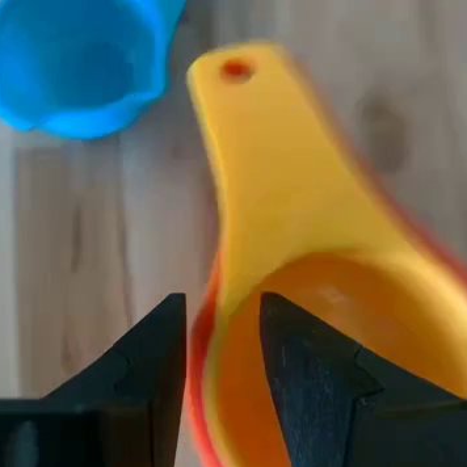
Quick sanity check: is the orange measuring cup at (322, 244) closer than 4 centimeters to the end effector tips? Write 1 for yes and 0 for no.
=> 1
